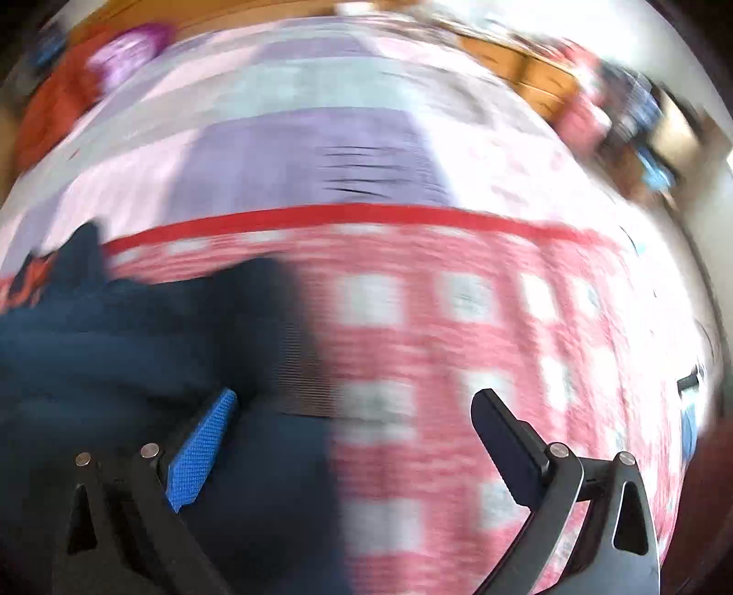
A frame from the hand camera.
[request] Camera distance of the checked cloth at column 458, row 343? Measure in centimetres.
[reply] It's about 20.5 centimetres away.
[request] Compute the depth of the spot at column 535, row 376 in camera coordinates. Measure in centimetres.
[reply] Roughly 19.7 centimetres from the viewpoint.
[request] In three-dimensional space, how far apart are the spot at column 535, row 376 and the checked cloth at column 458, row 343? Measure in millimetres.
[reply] ~77 millimetres
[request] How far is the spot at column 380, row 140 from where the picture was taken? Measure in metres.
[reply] 0.303 metres.
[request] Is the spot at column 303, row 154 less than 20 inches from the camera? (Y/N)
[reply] Y
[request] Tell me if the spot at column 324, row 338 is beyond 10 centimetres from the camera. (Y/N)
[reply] Y
